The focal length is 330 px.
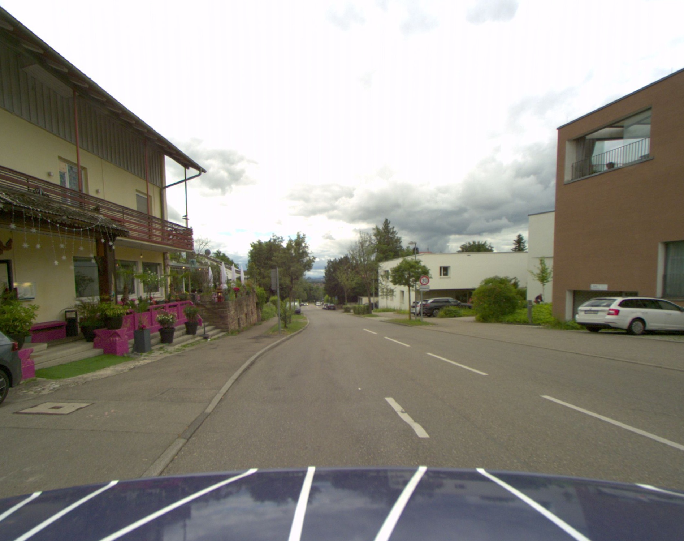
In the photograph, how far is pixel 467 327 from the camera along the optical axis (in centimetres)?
2161

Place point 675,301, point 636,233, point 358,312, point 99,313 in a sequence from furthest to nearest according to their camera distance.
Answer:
point 358,312 → point 636,233 → point 675,301 → point 99,313

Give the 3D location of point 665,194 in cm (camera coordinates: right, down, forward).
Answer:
(1440, -327, 1669)

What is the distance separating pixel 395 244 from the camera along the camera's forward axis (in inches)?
2955

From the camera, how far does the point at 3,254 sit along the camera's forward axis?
7009 mm

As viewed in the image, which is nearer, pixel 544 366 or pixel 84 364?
pixel 84 364

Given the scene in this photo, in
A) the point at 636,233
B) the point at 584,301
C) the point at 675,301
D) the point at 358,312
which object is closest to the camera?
the point at 675,301

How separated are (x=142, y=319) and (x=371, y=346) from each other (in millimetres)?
8737

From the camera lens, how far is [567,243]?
68.1ft

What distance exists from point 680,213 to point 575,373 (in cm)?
1262

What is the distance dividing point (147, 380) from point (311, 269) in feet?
57.1

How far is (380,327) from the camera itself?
24001 millimetres

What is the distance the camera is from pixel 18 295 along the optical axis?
804cm

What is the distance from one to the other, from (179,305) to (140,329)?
3953mm

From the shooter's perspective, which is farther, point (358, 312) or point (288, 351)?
point (358, 312)

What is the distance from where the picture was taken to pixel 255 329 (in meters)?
21.1

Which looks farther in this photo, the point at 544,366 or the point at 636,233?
the point at 636,233

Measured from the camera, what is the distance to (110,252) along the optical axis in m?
9.33

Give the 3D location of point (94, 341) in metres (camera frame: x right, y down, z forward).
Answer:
(-7.04, 2.00, 8.54)

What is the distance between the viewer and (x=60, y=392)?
5735 millimetres

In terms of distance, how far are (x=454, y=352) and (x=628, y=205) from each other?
13.2 metres

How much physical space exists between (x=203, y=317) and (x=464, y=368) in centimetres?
1207

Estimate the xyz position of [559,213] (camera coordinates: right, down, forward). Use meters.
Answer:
(12.69, -3.23, 21.23)
